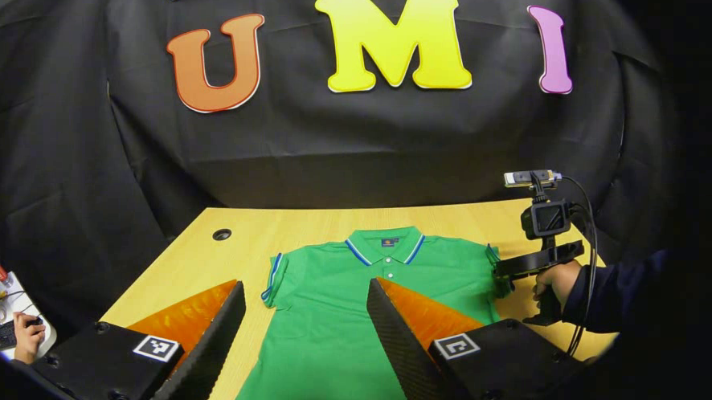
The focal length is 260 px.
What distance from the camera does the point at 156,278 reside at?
1.369ft

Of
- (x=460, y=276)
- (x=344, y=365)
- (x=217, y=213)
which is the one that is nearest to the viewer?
(x=344, y=365)

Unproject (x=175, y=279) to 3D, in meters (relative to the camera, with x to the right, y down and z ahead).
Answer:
(-0.372, 0.204, 0.424)

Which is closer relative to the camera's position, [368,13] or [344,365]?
[344,365]

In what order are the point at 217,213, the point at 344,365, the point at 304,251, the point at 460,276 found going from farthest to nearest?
the point at 217,213 > the point at 304,251 > the point at 460,276 > the point at 344,365

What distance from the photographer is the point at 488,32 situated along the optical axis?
1.395 feet

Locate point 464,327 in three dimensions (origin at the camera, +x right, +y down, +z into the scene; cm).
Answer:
(5.1, 6.5, 9.5)

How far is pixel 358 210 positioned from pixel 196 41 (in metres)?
0.69

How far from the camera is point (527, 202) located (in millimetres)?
628

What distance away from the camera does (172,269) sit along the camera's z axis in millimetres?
450

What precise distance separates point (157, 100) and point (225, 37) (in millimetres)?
280

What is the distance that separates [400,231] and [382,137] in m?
0.25

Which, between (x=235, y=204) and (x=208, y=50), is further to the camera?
(x=235, y=204)

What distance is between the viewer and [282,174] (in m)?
0.63

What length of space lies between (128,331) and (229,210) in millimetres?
695

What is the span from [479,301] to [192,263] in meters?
0.58

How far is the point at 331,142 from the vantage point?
0.58m

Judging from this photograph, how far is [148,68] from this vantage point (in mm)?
446

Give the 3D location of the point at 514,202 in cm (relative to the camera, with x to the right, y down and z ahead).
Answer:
(46.2, 1.6, 64.2)

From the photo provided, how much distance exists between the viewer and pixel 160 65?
46.2cm

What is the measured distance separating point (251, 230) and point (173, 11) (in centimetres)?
76.9

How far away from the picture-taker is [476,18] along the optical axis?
1.342 ft

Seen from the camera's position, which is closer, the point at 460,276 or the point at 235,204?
the point at 460,276
